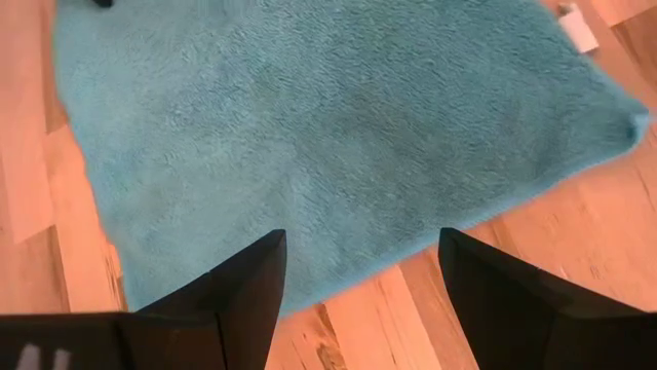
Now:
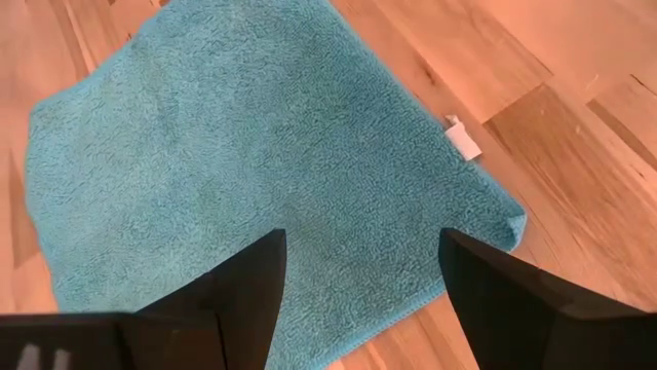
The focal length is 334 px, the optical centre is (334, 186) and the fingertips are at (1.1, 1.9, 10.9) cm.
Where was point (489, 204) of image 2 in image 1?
[603, 102]
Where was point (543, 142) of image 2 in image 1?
out of view
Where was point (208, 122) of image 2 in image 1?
[267, 2]
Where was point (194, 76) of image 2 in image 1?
out of view
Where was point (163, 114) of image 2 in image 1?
out of view
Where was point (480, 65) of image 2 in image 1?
out of view
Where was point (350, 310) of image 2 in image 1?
[422, 209]
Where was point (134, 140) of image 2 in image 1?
[178, 18]
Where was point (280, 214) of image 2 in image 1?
[349, 105]
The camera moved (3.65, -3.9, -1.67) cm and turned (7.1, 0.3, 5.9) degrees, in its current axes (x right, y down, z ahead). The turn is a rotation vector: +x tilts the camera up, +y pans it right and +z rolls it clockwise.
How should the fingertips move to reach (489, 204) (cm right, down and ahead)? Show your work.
In image 1: (603, 102)
Lens distortion: small
Corrected for the turn = (603, 102) rotated by (-7.1, -0.3, -5.9) degrees = (585, 119)
Parallax in x = 585 - 489 = 96 px
Pixels from centre = 585 - 334 = 251 px
Depth = (focal length · move right - pixels from centre · move ahead) / parallax = (334 · 3.65 - 251 · (-1.67)) / 96 = (1219.1 - (-419.17)) / 96 = 1638.27 / 96 = 17.1 cm
Right of the camera = (x - centre x) · depth / focal length = (489 - 334) · 17.1 / 334 = 7.9 cm
Down from the camera = (y - centre y) · depth / focal length = (204 - 186) · 17.1 / 334 = 0.9 cm
Offset = (right, down, depth) - fingertips = (7.9, 0.9, 17.1) - (1.1, 1.9, 10.9) = (6.8, -1.0, 6.2) cm
Between the fingers? no
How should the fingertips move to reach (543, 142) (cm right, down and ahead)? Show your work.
In image 1: out of view, so can't triangulate
Depth by eye ≈ 16.6 cm
Right of the camera = (x - centre x) · depth / focal length = (543 - 334) · 16.6 / 334 = 10.4 cm
Down from the camera = (y - centre y) · depth / focal length = (142 - 186) · 16.6 / 334 = -2.2 cm
Offset = (right, down, depth) - fingertips = (10.4, -2.2, 16.6) - (1.1, 1.9, 10.9) = (9.3, -4.1, 5.7) cm
Between the fingers? no
